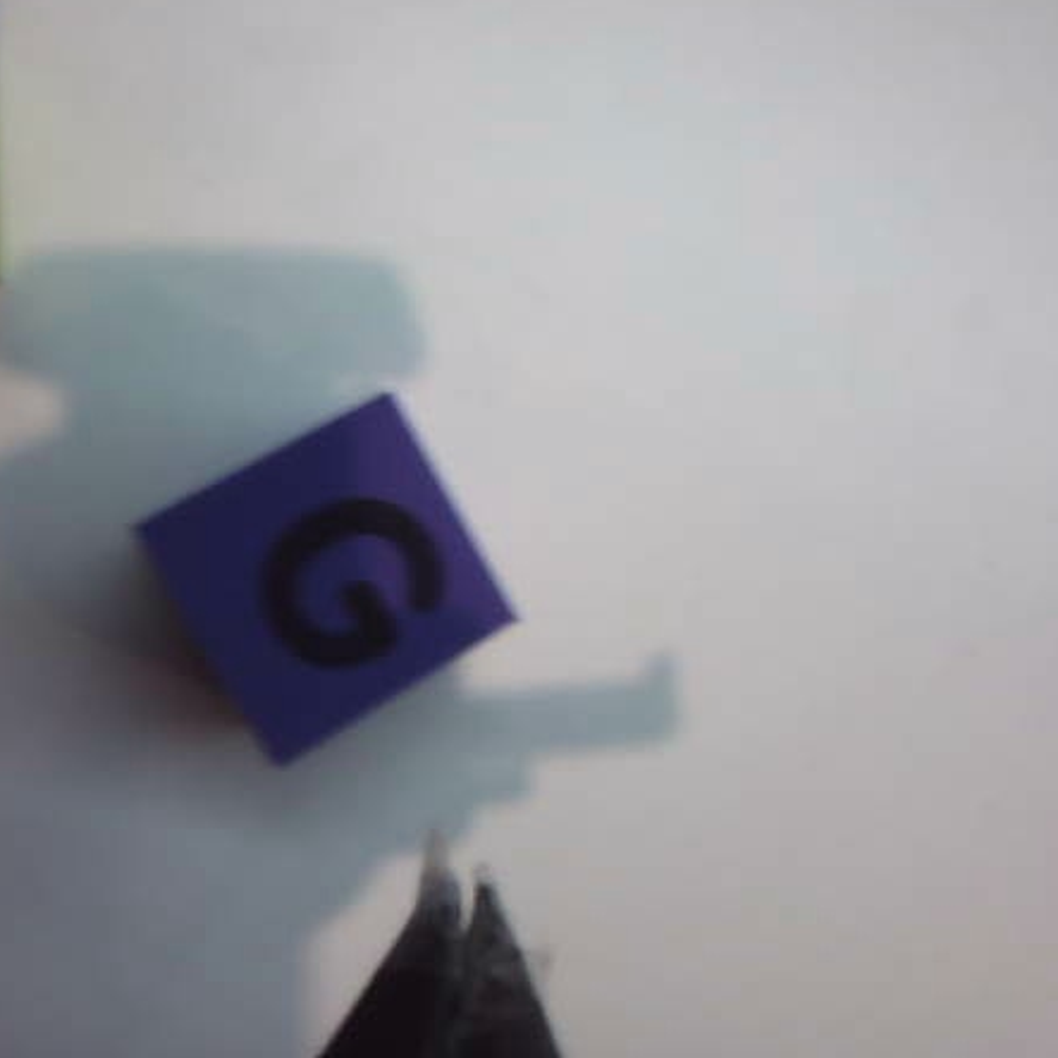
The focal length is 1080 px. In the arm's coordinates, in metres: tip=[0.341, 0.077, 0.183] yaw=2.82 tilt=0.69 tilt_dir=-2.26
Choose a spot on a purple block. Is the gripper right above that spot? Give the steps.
Purple block: pixel (323, 569)
Spot straight below the gripper: (355, 730)
Gap right in the picture ≈ -0.008 m
Gap up in the picture ≈ 0.029 m
Picture right, in the arm's axes = (cos(yaw), sin(yaw)) = (cos(2.82), sin(2.82)) = (-0.949, 0.316)
Picture up, in the arm's axes = (-sin(yaw), cos(yaw)) = (-0.316, -0.949)
Move = gap right * picture right + gap up * picture up = -0.008 * (-0.949, 0.316) + 0.029 * (-0.316, -0.949) = (-0.002, -0.030) m
Goal = tip + move = (0.341, 0.077) + (-0.002, -0.030) = (0.339, 0.047) m
Distance to move = sqrt((-0.002)^2 + (-0.030)^2) = 0.030 m
Lined up (within 0.02 m)? 0.030 >= 0.02, so no
